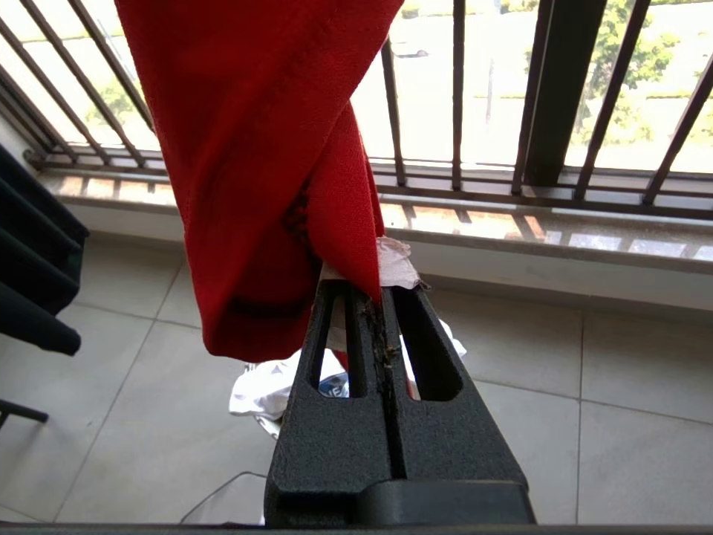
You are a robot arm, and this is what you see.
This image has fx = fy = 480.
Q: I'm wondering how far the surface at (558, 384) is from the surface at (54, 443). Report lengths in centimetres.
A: ~143.8 centimetres.
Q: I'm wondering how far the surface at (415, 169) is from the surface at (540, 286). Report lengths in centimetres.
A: ~42.1 centimetres.
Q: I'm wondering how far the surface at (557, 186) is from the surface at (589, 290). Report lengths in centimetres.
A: ~26.9 centimetres.
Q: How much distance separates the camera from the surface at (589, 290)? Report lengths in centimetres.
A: ~117.0 centimetres.
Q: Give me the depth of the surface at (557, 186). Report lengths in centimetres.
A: ~108.9 centimetres.
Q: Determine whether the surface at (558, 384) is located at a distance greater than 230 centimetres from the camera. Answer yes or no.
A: No.
